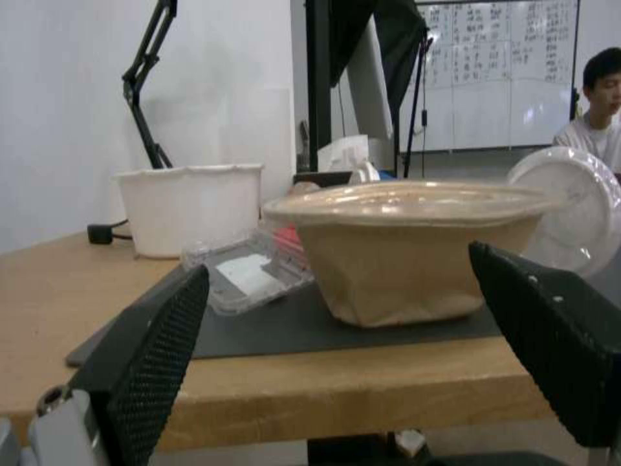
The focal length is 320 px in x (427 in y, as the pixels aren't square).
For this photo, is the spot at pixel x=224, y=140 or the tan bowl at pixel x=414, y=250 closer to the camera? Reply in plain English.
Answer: Of the tan bowl at pixel x=414, y=250 and the spot at pixel x=224, y=140, the one nearer the lens is the tan bowl at pixel x=414, y=250.
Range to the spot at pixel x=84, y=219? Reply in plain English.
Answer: The range from the camera to the spot at pixel x=84, y=219 is 79 cm.
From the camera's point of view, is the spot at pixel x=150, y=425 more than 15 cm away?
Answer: no
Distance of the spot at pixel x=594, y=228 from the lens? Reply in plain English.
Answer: The estimated depth of the spot at pixel x=594, y=228 from the camera is 24 cm.
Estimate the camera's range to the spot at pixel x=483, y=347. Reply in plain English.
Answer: Seen from the camera, the spot at pixel x=483, y=347 lies at a depth of 19 cm.
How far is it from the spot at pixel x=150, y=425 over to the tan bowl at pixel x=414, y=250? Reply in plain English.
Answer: Taking depth into account, the spot at pixel x=150, y=425 and the tan bowl at pixel x=414, y=250 are 14 cm apart.
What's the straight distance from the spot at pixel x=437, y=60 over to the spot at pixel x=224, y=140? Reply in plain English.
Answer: A straight line from the spot at pixel x=437, y=60 to the spot at pixel x=224, y=140 would be 232 cm long.
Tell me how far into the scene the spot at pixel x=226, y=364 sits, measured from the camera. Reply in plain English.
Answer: The distance between the lens and the spot at pixel x=226, y=364 is 19 cm.
